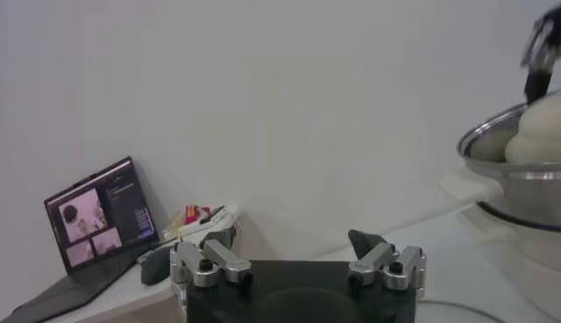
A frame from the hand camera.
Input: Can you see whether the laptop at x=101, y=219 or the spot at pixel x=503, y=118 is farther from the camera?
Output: the laptop at x=101, y=219
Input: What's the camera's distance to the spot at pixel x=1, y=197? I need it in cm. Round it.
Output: about 93 cm
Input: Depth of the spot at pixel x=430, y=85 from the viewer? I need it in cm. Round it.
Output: about 62 cm
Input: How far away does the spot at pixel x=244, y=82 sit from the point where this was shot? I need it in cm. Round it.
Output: about 70 cm
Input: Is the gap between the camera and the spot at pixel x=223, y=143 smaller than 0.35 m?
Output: no
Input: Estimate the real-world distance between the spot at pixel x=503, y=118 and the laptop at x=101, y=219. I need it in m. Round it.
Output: about 0.97 m
